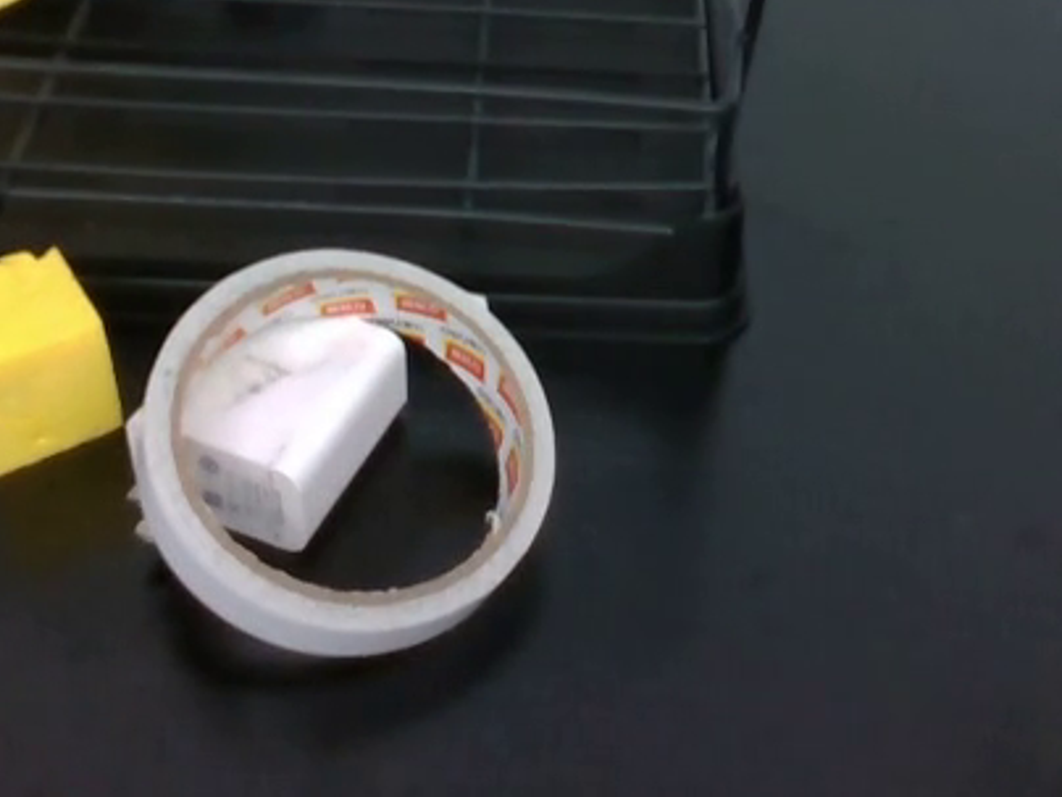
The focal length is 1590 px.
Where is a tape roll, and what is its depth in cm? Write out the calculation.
Position in the image: (295, 614)
Endpoints: (155, 361), (526, 547)
Apparent size = sqrt((526 - 155)^2 + (547 - 361)^2) = 415 px
Physical size ≈ 9.5 cm
Distance = focal length * physical size / apparent size = 1590 * 9.5 / 415 = 36.4 cm
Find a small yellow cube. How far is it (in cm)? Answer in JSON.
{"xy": [14, 335], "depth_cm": 38.2}
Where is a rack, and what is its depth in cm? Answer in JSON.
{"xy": [406, 19], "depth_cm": 54.1}
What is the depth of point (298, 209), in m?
0.46
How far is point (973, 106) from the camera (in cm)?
53.6
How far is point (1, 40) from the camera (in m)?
0.51
